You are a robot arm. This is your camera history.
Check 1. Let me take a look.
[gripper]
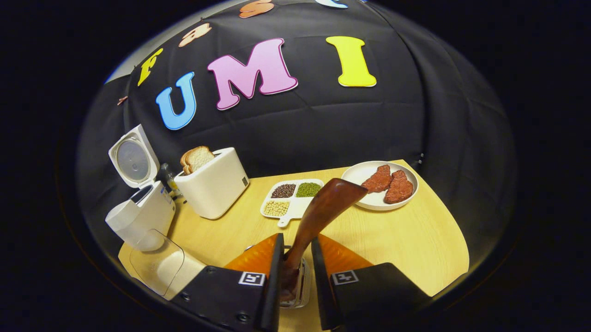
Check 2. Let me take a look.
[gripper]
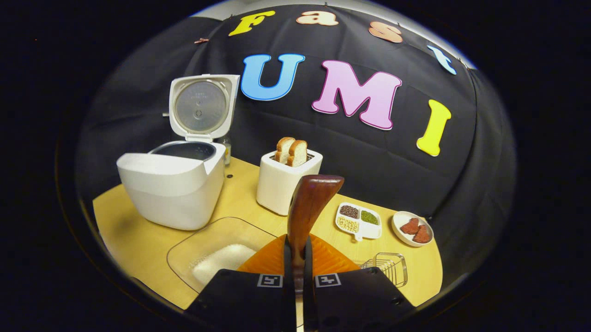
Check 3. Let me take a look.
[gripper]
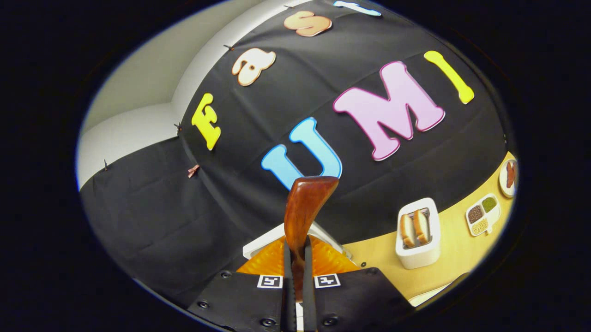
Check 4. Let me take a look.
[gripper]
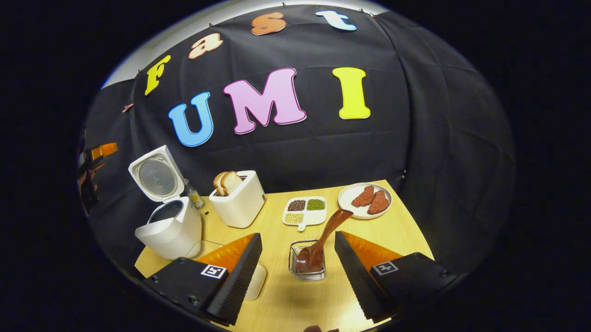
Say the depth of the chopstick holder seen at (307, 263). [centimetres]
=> 26.5
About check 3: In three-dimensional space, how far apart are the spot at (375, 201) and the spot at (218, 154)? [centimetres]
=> 83.6
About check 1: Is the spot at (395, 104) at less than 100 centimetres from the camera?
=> Yes.
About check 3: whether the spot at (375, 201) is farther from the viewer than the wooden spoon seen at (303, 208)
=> Yes.
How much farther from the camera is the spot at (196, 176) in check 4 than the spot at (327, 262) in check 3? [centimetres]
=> 70.3
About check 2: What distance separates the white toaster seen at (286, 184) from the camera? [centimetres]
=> 35.3
